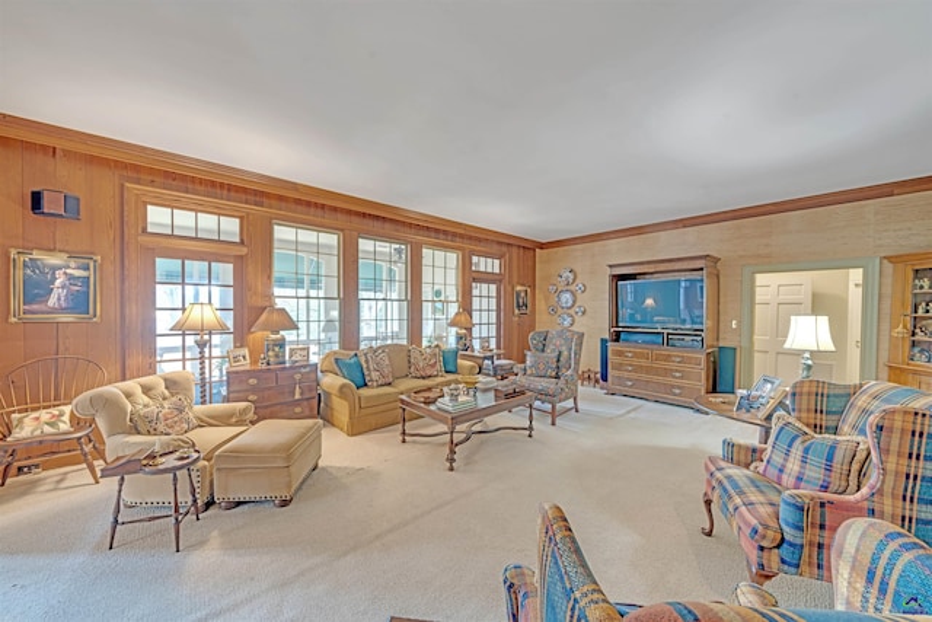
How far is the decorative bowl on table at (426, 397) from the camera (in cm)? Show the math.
Edge pixels: (408, 397), (442, 391)
Physical span ≈ 35.0 cm
Span in pixels = sqrt((442 - 408)^2 + (397 - 391)^2) = 35 px
Focal length ≈ 380 px
Depth = focal length * physical span / span in pixels = 380 * 35.0 / 35 = 380.0 cm
